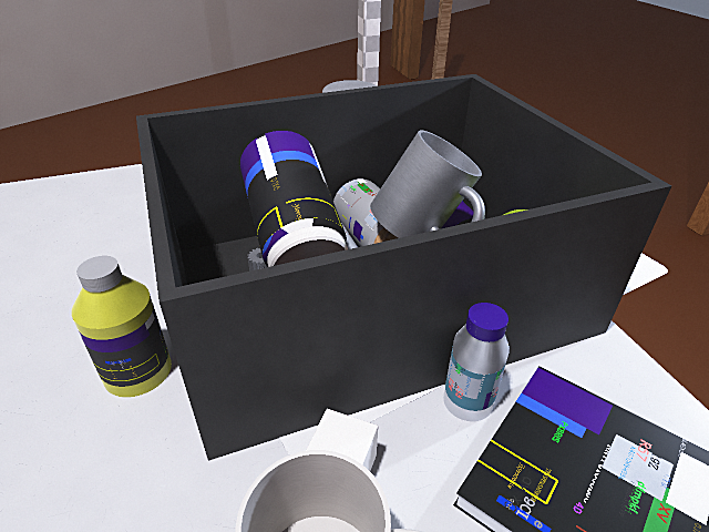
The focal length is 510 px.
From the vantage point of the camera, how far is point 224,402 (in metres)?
0.369

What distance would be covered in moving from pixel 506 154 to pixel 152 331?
0.427 meters

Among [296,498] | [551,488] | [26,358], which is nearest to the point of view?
[296,498]

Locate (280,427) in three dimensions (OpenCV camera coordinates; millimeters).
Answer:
(-60, 131, 411)

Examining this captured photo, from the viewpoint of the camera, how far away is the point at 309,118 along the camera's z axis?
575mm

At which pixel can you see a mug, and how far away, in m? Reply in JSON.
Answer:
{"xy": [427, 187], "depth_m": 0.449}

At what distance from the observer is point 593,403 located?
0.427m

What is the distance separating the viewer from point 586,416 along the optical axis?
417 mm

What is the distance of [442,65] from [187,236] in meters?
2.382

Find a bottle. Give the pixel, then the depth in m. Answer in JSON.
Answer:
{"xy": [120, 328], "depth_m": 0.402}

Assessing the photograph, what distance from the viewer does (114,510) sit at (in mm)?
371

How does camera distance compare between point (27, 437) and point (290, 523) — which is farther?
point (27, 437)

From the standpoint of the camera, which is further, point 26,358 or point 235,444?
point 26,358

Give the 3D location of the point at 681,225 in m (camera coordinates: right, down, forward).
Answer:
(1.236, -0.153, 1.912)

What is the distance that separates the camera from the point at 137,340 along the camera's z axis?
41.9 centimetres

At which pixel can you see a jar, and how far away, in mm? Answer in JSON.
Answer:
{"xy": [289, 200], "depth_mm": 443}

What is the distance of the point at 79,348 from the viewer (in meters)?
0.494

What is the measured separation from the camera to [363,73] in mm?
1719

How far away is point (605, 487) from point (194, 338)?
1.020ft

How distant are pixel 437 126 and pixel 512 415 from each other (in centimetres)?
37.7
